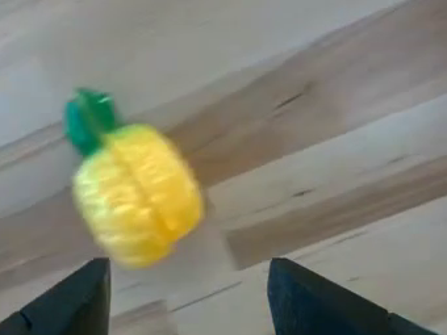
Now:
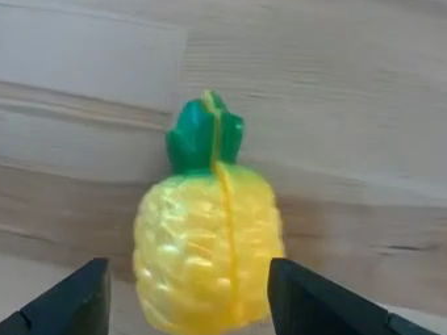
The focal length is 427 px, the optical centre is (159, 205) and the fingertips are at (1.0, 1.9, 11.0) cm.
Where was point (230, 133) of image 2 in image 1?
[103, 108]
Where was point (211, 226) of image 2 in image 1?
[117, 182]
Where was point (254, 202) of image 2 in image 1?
[138, 147]
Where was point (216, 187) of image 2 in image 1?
[108, 153]
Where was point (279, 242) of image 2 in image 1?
[176, 161]
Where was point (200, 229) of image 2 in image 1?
[111, 188]
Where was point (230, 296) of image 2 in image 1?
[155, 217]
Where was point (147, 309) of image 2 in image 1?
[117, 260]
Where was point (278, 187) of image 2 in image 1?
[171, 119]
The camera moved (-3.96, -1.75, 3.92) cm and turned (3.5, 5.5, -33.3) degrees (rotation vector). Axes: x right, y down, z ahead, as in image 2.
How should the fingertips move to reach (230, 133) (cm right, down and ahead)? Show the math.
Match in image 1: (103, 108)
Lens distortion: small
With the camera's turn undone = (103, 108) rotated by (-3.5, -5.5, 33.3) degrees = (119, 107)
Shift in x = 119 - 230 = -111 px
Pixels from centre = 119 - 159 = -40 px
Depth = (focal length · move right - pixels from centre · move ahead) / shift = (427 · (-3.96) - (-40) · 3.92) / (-111) = (-1690.92 - (-156.8)) / (-111) = -1534.12 / (-111) = 13.8 cm
Right of the camera = (x - centre x) · depth / focal length = (230 - 159) · 13.8 / 427 = 2.3 cm
Down from the camera = (y - centre y) · depth / focal length = (133 - 205) · 13.8 / 427 = -2.3 cm
Offset = (right, down, depth) - fingertips = (2.3, -2.3, 13.8) - (1.0, 1.9, 11.0) = (1.3, -4.2, 2.8) cm
Between the fingers? no
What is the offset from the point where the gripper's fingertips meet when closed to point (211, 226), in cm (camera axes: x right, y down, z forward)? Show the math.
Match in image 1: (117, 182)
Lens distortion: small
With the camera's turn undone = (117, 182) rotated by (-3.5, -5.5, 33.3) degrees = (90, 175)
Shift in x = 90 - 211 = -121 px
Pixels from centre = 90 - 159 = -69 px
Depth = (focal length · move right - pixels from centre · move ahead) / shift = (427 · (-3.96) - (-69) · 3.92) / (-121) = (-1690.92 - (-270.48)) / (-121) = -1420.44 / (-121) = 11.7 cm
Right of the camera = (x - centre x) · depth / focal length = (211 - 159) · 11.7 / 427 = 1.4 cm
Down from the camera = (y - centre y) · depth / focal length = (226 - 205) · 11.7 / 427 = 0.6 cm
Offset = (right, down, depth) - fingertips = (1.4, 0.6, 11.7) - (1.0, 1.9, 11.0) = (0.4, -1.3, 0.7) cm
Between the fingers? maybe
